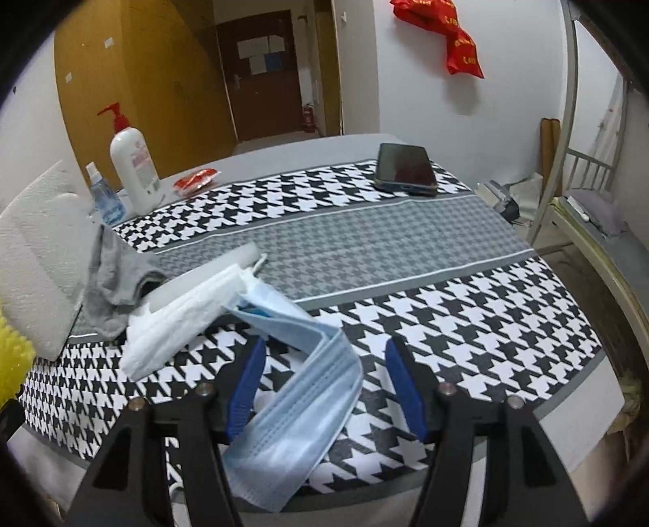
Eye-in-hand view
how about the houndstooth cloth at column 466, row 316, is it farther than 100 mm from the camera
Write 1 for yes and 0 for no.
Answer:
1
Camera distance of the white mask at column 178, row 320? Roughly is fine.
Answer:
around 145 mm
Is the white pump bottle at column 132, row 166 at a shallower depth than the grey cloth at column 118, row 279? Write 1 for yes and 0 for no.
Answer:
0
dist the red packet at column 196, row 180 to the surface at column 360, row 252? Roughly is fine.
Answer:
around 278 mm
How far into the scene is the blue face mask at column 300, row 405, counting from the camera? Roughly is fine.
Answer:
around 100 mm
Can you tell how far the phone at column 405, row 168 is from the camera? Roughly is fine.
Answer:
around 292 mm
